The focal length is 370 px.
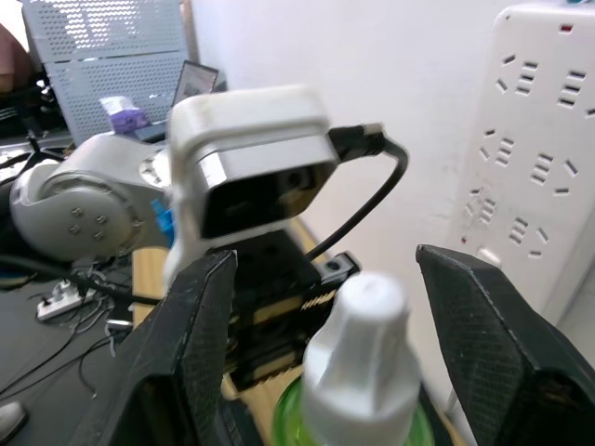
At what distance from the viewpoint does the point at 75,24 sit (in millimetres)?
1158

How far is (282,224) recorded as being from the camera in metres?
0.155

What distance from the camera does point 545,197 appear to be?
19.0cm

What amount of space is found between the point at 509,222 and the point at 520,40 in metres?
0.099

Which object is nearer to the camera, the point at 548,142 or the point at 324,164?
the point at 324,164

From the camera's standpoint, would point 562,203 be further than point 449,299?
Yes

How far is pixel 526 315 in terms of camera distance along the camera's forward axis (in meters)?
0.067

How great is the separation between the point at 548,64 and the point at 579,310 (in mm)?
146

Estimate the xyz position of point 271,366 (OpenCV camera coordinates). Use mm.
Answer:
(-11, 63, 157)

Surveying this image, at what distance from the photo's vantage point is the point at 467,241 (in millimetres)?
250

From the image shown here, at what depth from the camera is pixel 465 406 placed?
7.8 centimetres

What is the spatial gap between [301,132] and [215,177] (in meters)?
0.031

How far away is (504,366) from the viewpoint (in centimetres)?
6.5

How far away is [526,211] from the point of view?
202 mm

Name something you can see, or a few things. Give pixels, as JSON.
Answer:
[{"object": "white cap", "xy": [358, 349]}]

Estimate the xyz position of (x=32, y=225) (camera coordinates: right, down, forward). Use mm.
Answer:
(-142, 2, 191)

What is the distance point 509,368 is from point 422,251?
0.149ft

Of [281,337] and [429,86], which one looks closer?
[281,337]
